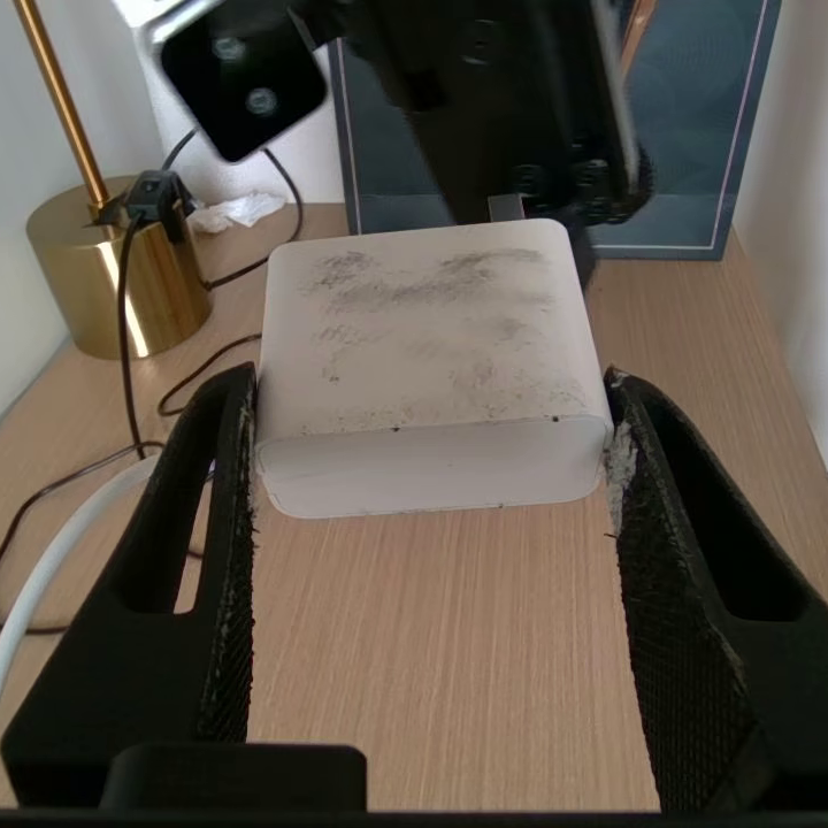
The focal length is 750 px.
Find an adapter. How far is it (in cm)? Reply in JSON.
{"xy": [429, 378], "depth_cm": 12.3}
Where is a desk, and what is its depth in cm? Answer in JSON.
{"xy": [435, 643], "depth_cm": 39.1}
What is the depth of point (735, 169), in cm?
58.1
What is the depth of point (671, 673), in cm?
9.6
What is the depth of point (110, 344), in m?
0.61
